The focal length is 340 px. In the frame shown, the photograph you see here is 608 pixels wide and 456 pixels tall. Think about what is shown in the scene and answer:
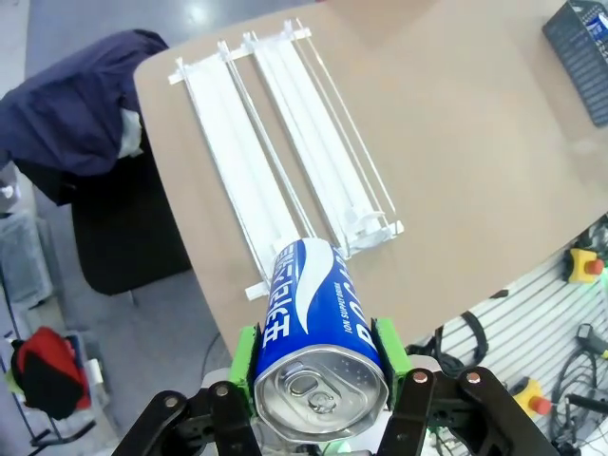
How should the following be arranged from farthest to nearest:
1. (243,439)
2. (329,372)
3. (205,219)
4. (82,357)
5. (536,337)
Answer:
(82,357) → (536,337) → (205,219) → (329,372) → (243,439)

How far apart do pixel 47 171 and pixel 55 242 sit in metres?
0.75

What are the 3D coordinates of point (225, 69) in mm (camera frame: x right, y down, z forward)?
(-136, -281, 489)

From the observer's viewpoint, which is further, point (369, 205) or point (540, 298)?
point (540, 298)

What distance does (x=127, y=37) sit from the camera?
600 mm

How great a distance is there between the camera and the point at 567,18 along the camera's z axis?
0.49m

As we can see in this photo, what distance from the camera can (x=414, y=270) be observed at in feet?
1.65

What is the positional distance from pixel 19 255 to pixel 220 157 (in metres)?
1.31

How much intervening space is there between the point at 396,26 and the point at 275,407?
64.3 cm

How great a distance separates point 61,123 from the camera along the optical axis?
667 mm

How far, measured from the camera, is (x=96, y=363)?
1.18 meters

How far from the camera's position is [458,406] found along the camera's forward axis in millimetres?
96

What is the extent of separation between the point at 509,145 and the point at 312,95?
0.37 m

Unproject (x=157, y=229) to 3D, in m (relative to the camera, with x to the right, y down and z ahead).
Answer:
(-0.460, -0.049, 0.958)

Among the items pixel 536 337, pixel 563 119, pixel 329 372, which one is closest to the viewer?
pixel 329 372

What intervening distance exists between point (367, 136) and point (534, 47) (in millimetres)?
511

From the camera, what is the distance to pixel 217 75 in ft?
1.60

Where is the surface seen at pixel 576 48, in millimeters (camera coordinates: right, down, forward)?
(599, -445, 512)

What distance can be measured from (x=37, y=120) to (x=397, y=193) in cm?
85.6

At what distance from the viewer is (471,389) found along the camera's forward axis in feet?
0.31

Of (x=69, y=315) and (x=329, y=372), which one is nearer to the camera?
(x=329, y=372)

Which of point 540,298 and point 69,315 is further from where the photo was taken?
point 69,315

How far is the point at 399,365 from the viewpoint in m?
0.11
